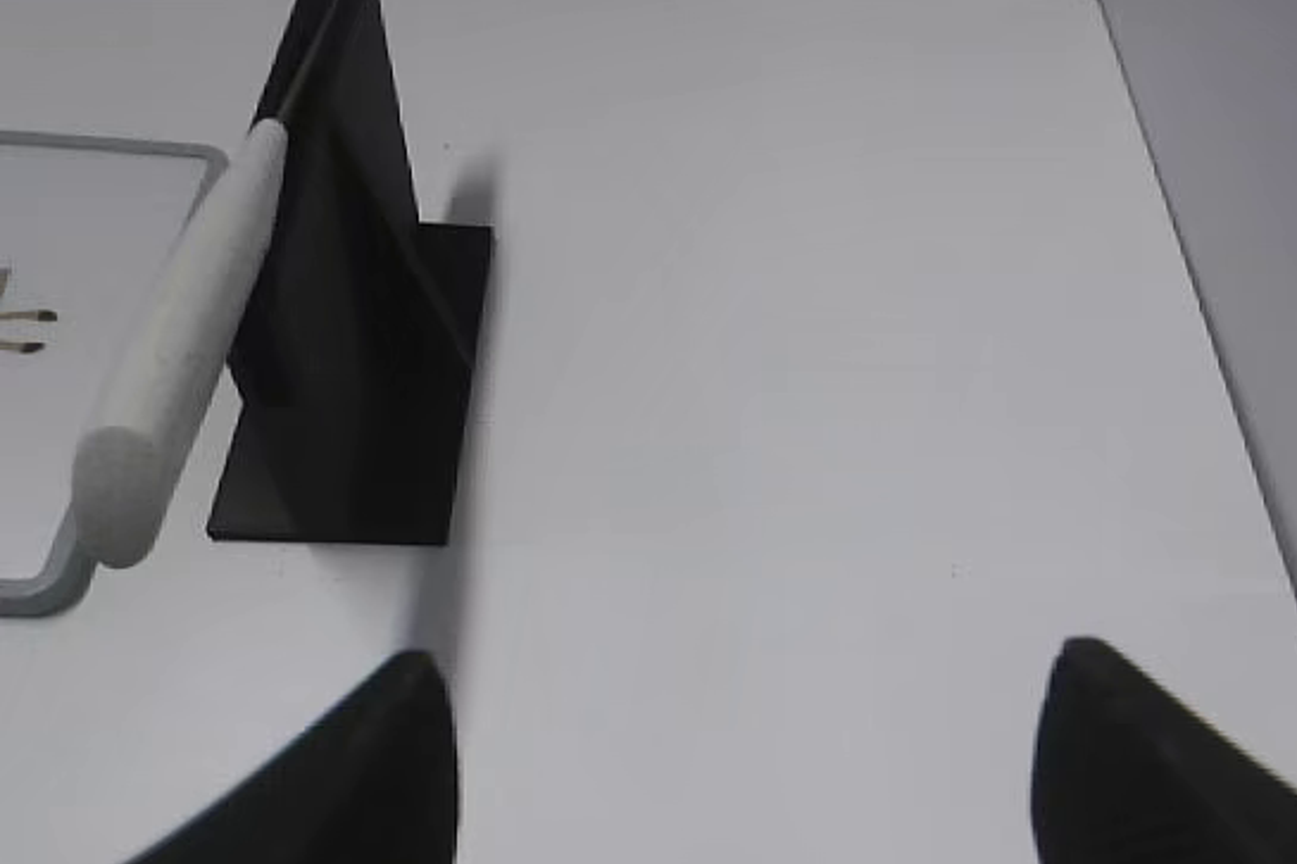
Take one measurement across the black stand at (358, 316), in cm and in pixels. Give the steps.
Real size ≈ 17.5 cm
Opposite edges: (331, 541), (390, 59)
Apparent size = √((390 − 331)² + (541 − 59)²) = 486 px
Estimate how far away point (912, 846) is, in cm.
35.7
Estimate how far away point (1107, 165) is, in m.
0.554
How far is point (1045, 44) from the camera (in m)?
0.607
